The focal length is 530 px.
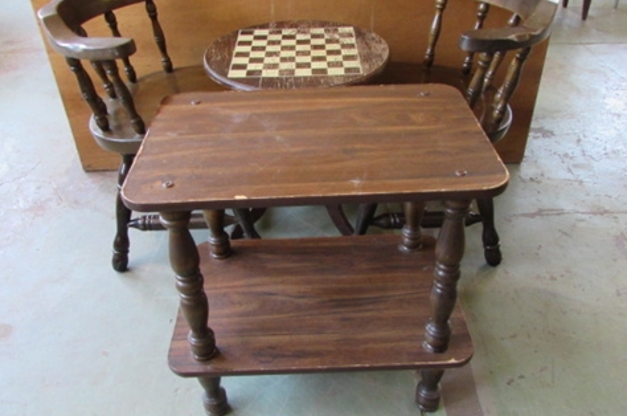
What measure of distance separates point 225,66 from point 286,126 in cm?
57

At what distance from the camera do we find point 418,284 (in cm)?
148

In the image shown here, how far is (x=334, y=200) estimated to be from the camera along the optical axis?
985 mm

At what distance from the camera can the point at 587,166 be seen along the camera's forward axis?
2390 millimetres

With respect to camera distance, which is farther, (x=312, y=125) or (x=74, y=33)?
(x=74, y=33)

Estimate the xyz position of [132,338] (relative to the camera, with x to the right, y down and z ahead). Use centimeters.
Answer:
(-56, 41, 164)

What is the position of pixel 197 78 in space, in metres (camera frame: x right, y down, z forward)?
(-0.43, -0.48, 1.95)

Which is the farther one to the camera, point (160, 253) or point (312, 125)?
point (160, 253)

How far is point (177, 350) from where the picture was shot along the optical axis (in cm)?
131

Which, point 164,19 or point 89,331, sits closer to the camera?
point 89,331

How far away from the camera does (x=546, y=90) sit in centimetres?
301

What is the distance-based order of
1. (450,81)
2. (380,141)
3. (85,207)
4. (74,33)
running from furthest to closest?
(85,207)
(450,81)
(74,33)
(380,141)

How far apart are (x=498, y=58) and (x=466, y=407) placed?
976 millimetres

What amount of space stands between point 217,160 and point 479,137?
565 mm

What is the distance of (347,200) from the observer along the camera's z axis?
0.99 m

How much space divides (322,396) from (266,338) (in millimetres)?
274

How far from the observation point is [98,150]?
93.7 inches

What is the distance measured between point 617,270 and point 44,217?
2.19 m

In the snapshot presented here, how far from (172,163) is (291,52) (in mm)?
818

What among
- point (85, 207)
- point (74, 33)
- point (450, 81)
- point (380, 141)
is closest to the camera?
point (380, 141)

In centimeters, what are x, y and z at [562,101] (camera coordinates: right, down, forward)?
(137, -59, 291)

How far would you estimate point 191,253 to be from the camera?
3.63 ft

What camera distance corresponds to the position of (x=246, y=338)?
1.33m
